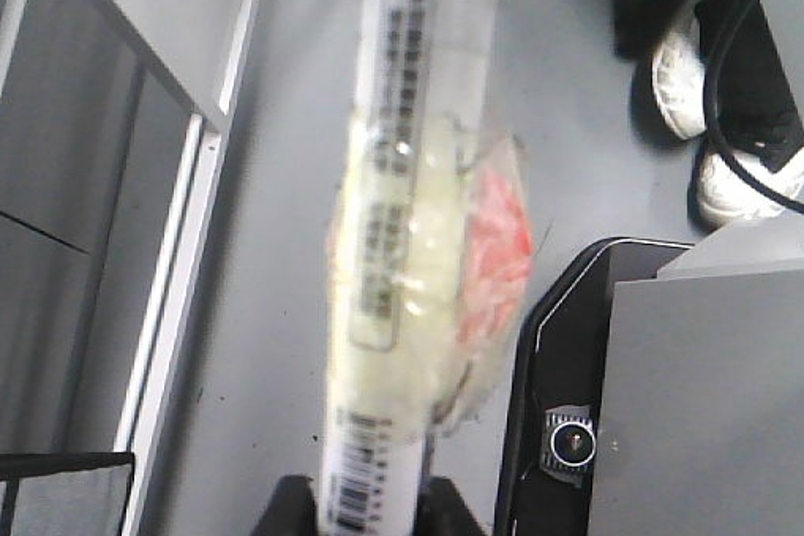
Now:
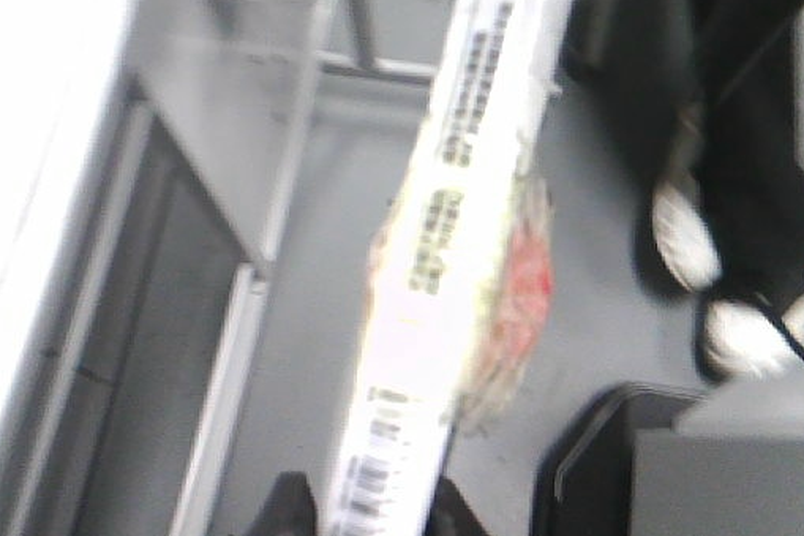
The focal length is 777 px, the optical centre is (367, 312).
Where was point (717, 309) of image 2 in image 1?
[713, 158]
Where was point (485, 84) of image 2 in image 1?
moved
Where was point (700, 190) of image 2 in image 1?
[699, 30]
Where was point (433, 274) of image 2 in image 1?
moved
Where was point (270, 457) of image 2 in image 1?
[251, 320]
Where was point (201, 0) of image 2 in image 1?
out of view
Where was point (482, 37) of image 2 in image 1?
moved
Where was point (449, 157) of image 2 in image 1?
moved
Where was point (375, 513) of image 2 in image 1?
moved
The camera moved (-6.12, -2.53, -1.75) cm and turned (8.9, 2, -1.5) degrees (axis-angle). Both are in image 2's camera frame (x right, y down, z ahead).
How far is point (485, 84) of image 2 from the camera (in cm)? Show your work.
Match in image 1: it moved, so can't triangulate
Depth by eye ~ 9.6 cm
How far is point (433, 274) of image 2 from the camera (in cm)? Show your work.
Match in image 1: it moved, so can't triangulate
Depth by eye ~ 9.7 cm
